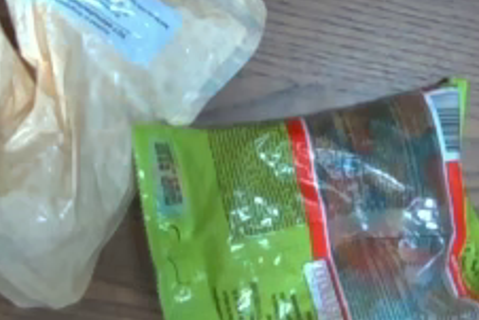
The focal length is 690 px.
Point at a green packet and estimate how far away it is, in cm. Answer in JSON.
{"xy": [323, 251], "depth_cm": 33.8}
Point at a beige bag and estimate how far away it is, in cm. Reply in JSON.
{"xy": [138, 22], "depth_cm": 31.1}
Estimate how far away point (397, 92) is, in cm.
37.1
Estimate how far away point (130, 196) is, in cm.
34.3
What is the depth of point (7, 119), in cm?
29.6
